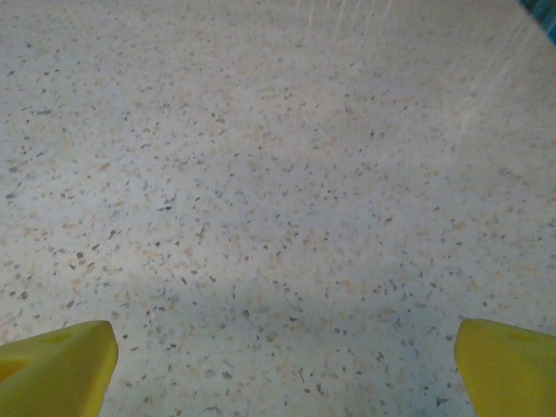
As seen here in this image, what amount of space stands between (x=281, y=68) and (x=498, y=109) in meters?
0.158

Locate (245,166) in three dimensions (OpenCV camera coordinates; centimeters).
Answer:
(-1.8, -2.5, 18.6)

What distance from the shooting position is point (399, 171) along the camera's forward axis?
0.641 feet

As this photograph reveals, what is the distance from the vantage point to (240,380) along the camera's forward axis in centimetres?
12.5

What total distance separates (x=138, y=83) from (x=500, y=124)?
24.4 centimetres

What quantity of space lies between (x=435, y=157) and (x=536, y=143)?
7.8cm

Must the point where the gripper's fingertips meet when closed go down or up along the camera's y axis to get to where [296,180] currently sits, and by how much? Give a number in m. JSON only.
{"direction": "up", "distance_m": 0.052}

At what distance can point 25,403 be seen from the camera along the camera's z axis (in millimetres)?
64

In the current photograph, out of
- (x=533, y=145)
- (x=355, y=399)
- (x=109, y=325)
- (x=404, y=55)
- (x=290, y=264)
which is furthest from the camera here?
(x=404, y=55)

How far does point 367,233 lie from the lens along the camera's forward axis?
0.168 meters

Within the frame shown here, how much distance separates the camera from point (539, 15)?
38.1 cm

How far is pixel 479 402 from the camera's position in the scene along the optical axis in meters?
0.085

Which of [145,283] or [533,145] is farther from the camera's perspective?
[533,145]

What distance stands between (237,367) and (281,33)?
0.818 ft

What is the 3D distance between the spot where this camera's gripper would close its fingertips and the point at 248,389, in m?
0.045

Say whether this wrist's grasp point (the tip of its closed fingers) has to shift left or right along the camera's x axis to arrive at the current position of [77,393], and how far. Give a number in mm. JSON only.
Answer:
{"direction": "left", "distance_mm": 49}

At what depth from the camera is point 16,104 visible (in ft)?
0.646

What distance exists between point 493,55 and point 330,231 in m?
0.244

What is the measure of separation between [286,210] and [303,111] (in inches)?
3.13

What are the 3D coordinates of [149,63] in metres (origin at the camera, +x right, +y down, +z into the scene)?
(-0.089, -0.102, 0.232)

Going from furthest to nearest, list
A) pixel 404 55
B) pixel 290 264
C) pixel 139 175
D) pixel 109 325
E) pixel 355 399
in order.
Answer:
pixel 404 55 > pixel 139 175 > pixel 290 264 > pixel 355 399 > pixel 109 325

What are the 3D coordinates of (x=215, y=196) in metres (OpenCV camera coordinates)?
(-0.032, -0.008, 0.173)

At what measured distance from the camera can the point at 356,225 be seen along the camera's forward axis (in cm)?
17.0

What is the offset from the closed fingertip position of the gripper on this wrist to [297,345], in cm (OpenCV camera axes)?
(0.6, 1.8, 4.1)

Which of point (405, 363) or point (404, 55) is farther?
point (404, 55)

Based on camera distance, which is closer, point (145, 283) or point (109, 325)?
point (109, 325)

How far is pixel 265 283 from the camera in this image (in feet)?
0.486
